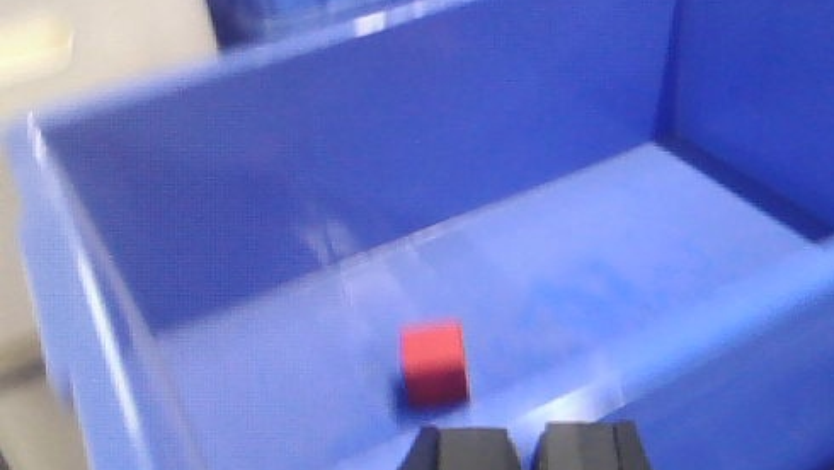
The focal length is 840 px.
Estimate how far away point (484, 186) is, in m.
0.626
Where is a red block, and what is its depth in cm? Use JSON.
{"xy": [433, 348], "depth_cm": 45.8}
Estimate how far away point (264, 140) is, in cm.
51.8
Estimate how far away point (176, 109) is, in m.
0.481
